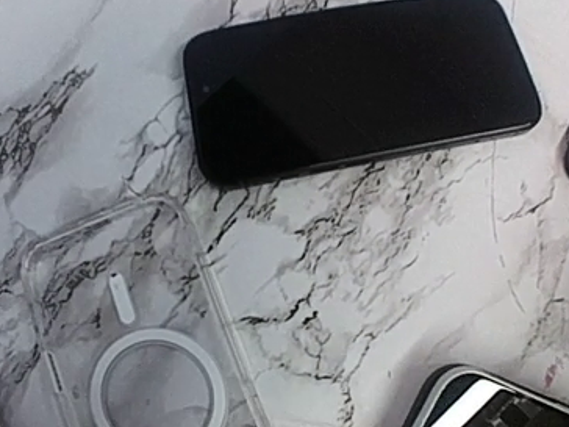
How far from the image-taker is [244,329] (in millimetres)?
198

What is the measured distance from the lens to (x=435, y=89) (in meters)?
0.208

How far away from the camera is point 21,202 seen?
0.215m

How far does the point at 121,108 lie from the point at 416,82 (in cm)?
12.8

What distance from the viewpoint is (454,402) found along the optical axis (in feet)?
0.566

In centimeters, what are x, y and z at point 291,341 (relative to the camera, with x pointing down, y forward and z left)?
(4.8, 19.6, -0.3)

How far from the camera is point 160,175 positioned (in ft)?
0.703

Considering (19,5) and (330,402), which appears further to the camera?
(19,5)

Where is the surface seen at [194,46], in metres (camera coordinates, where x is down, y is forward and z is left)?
(-0.071, 0.216, 0.038)

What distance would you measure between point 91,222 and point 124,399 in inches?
2.87

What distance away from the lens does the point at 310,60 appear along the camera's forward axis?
0.698 feet

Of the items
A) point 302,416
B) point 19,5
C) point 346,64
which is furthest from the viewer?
point 19,5

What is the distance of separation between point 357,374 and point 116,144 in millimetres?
137

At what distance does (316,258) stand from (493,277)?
0.232 ft

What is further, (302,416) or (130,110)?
(130,110)

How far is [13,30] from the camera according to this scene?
23.8cm

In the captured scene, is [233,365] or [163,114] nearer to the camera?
[233,365]

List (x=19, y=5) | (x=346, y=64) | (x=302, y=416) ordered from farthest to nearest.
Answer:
(x=19, y=5)
(x=346, y=64)
(x=302, y=416)

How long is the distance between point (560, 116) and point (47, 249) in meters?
0.231

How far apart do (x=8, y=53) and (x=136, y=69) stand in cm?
7.5

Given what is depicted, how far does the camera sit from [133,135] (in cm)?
22.0

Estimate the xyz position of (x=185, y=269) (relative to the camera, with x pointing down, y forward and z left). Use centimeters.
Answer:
(2.2, 20.4, 3.9)

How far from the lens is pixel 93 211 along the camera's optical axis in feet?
0.697
